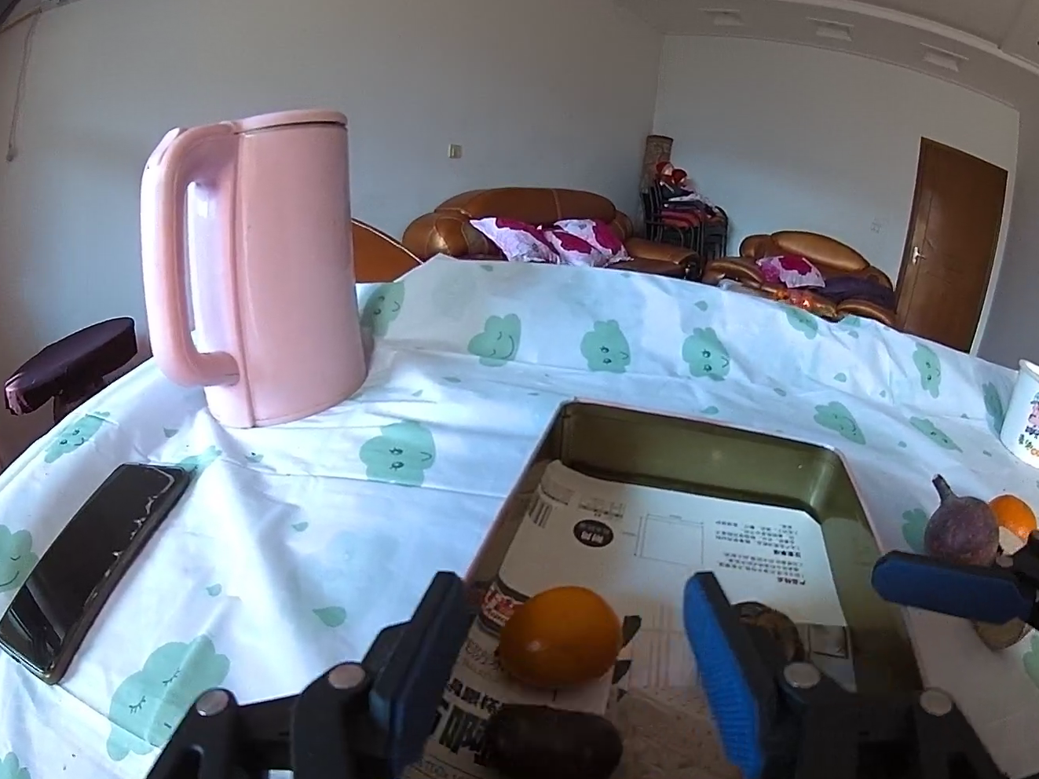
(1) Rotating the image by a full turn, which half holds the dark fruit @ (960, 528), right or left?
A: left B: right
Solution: B: right
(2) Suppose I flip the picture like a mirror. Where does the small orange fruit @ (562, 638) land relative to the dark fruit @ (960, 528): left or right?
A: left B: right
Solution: B: right
